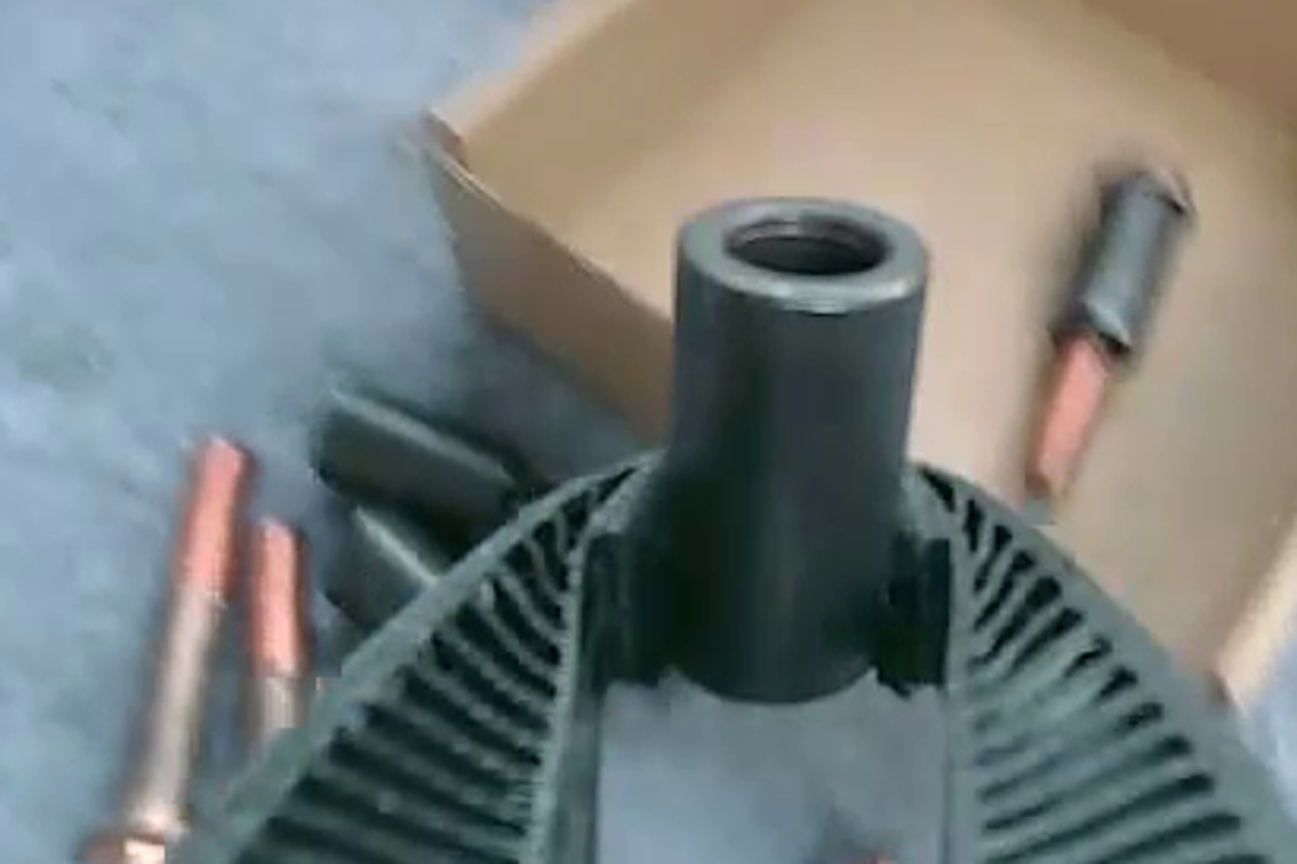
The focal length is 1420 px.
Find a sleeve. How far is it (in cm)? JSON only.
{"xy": [795, 416], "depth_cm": 10.5}
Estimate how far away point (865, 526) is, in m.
0.111
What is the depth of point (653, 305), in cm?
22.7
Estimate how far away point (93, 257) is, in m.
0.272
